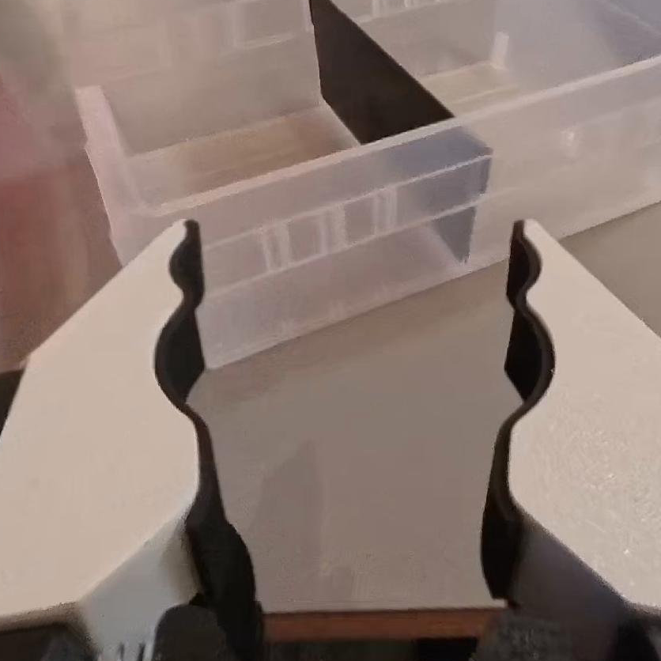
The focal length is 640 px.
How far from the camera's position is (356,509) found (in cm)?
24.4

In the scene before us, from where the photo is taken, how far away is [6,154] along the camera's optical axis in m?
0.41

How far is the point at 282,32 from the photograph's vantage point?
15.12 inches

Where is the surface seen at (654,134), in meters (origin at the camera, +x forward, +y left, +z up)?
(0.286, -0.153, 0.094)

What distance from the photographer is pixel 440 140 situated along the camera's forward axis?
0.23 metres

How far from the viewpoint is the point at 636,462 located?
3.02 inches

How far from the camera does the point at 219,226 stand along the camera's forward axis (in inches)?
8.86

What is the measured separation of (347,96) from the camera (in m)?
0.38

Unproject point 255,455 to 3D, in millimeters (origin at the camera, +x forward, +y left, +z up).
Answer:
(262, 29, -48)

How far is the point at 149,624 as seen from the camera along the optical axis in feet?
0.24

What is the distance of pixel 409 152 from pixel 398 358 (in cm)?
9.6

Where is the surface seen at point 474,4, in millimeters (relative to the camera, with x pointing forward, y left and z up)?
(415, -100, 227)

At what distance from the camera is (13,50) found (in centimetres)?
51.1
